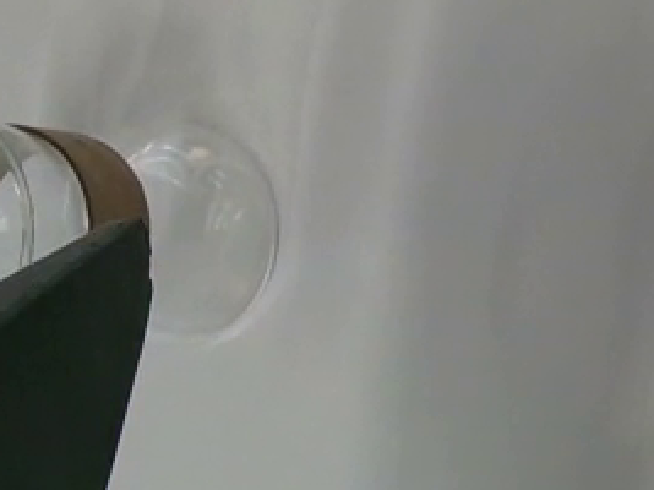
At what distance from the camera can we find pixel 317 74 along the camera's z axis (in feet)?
1.229

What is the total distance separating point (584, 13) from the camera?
330 millimetres

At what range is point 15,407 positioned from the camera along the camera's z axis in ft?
0.355

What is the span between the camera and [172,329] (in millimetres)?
402

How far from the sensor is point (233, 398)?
1.282ft

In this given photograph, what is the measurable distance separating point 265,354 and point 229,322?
2.0 centimetres

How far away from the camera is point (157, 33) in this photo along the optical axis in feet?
1.328

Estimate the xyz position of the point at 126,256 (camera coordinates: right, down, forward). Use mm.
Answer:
(-28, 1, 141)

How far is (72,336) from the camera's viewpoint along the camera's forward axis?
0.402 ft

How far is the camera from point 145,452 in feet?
1.339

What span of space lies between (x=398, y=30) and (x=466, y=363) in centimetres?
12.7

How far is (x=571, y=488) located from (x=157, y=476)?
0.167 metres

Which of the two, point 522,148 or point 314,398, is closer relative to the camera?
point 522,148

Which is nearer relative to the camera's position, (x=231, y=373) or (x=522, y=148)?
(x=522, y=148)

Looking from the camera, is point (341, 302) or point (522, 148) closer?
point (522, 148)

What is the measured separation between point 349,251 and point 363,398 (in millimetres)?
55

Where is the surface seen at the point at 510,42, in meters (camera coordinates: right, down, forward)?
(0.067, -0.074, 0.342)

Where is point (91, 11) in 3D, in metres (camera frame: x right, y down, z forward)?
(-0.102, -0.102, 0.419)

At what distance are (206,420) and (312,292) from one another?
0.223 ft

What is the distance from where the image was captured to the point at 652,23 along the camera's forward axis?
320mm
